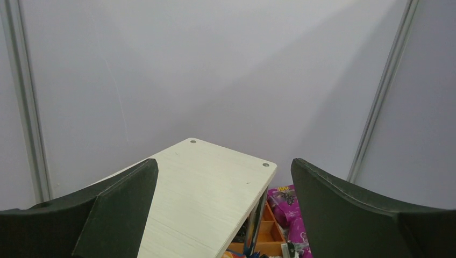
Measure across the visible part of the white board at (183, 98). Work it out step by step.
Real size: about 116.3 cm
Edge pixels: (37, 98), (372, 98)
Size in pixels = 372 - 37 = 335 px
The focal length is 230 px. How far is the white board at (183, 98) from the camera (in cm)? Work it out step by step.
Distance = focal length * real size / size in pixels = 230 * 116.3 / 335 = 79.8 cm
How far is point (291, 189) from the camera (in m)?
0.874
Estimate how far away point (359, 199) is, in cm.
7.9
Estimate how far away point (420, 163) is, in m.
0.808
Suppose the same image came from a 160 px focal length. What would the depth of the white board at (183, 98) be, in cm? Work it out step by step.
Distance = focal length * real size / size in pixels = 160 * 116.3 / 335 = 55.5 cm
